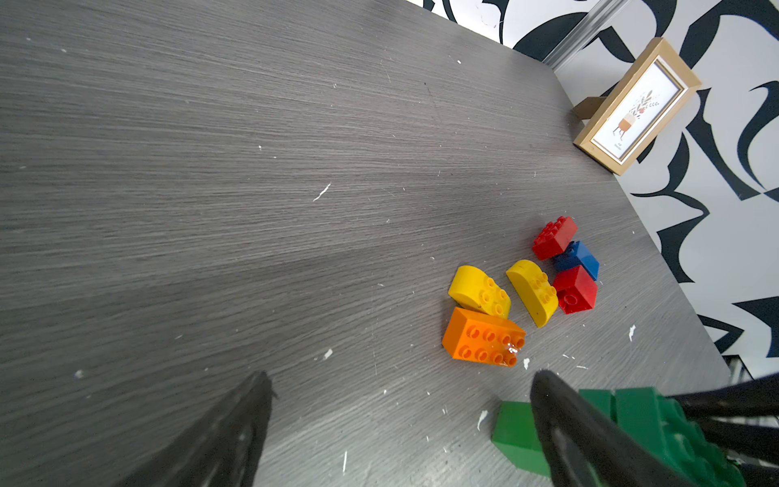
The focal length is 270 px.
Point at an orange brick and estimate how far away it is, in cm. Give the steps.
Location: (483, 339)
Edge pixels: (446, 330), (520, 348)
Size in the image = √((520 - 446)² + (348 - 330)²) = 76 px
Actual size ≈ 6.5 cm
Depth = focal length × actual size / size in the image = 270 × 6.5 / 76 = 23.1 cm
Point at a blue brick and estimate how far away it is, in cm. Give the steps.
Location: (577, 256)
Edge pixels: (561, 254), (598, 263)
Size in the image = √((598 - 561)² + (263 - 254)²) = 38 px
Actual size ≈ 4.9 cm
Depth = focal length × actual size / size in the image = 270 × 4.9 / 38 = 34.8 cm
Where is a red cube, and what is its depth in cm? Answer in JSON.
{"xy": [574, 285], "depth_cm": 29.7}
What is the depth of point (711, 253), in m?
0.545
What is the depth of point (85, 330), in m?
0.130
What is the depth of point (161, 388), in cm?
13.5
